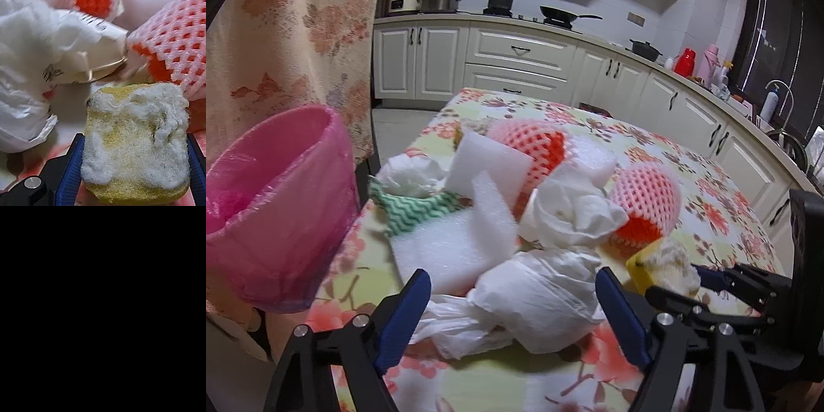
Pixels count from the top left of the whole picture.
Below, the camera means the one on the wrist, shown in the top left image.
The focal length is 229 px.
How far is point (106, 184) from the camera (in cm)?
10.0
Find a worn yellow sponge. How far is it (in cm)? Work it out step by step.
Position in the image: (136, 147)
Edge pixels: (84, 145), (187, 143)
Apparent size = sqrt((187 - 84)**2 + (145 - 143)**2) = 103 px
Physical size ~ 5.1 cm
Distance = focal length * physical size / apparent size = 229 * 5.1 / 103 = 11.3 cm
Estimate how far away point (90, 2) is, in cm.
19.8
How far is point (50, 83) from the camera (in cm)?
17.5
